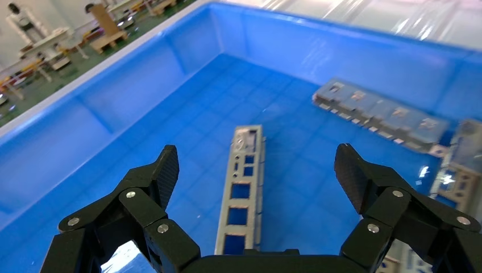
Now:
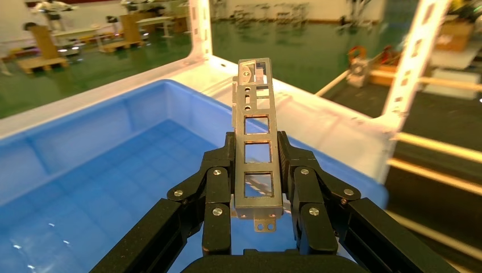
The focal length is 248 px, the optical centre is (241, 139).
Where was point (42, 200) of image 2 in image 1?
[109, 160]
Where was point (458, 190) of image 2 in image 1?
out of view
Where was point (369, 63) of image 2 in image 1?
out of view
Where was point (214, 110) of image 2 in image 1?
[275, 24]
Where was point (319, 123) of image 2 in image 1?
[427, 17]
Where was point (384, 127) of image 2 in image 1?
out of view
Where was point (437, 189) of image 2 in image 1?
out of view
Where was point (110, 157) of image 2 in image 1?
[166, 107]
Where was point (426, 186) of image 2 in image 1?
out of view
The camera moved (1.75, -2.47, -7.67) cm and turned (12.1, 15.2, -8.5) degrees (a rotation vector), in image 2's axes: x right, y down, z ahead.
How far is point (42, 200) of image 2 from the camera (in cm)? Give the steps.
In image 1: (109, 160)
Lens distortion: small
Without the rotation = (109, 160) rotated by (-12.1, -15.2, 8.5) degrees = (-6, 194)
Parallax in x = -6 - 42 = -48 px
Pixels from centre = -6 - 241 = -247 px
Depth = (focal length × move right - pixels from centre × move ahead) / parallax = (248 × 1.75 - (-247) × (-7.67)) / (-48) = (434 - 1894.49) / (-48) = -1460.49 / (-48) = 30.4 cm
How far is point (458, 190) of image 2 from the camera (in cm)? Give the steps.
In image 1: out of view, so can't triangulate
Depth ≈ 128.3 cm
